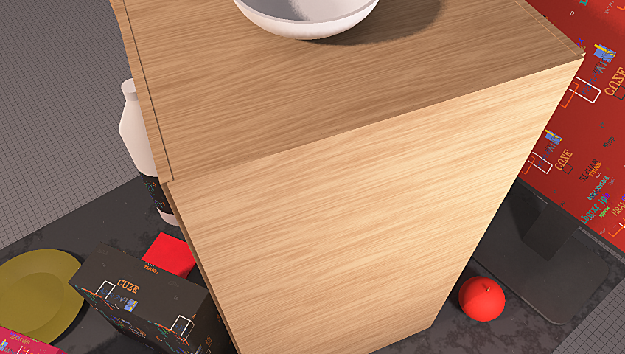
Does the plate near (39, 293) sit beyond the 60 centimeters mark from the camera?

yes

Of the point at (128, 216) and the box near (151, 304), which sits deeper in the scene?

the point at (128, 216)

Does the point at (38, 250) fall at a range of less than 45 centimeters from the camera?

no

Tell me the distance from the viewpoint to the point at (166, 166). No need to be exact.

roughly 27 centimeters

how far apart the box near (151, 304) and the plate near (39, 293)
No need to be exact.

roughly 34 centimeters

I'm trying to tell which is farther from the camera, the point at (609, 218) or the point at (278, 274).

the point at (609, 218)

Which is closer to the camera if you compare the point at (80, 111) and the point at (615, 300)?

the point at (615, 300)

